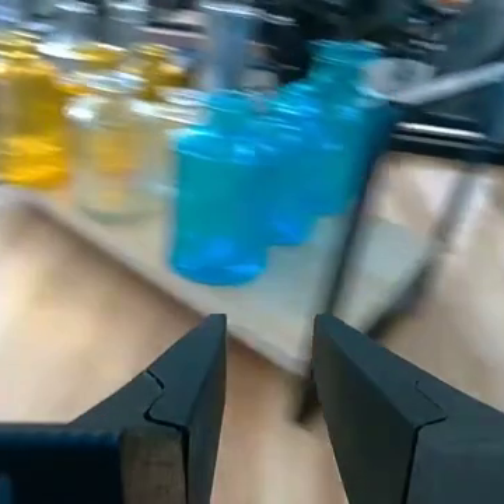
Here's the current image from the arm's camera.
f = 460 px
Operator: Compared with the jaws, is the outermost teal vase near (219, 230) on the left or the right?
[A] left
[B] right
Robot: [A]
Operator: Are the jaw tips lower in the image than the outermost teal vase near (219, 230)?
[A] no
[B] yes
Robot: [B]
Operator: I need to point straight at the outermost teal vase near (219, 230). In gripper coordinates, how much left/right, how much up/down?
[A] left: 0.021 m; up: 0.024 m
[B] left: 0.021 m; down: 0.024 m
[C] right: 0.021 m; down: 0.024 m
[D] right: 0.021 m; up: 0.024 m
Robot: [B]
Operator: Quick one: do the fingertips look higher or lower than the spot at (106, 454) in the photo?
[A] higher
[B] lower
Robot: [A]
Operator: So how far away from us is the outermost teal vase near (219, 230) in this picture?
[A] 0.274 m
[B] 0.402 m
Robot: [A]
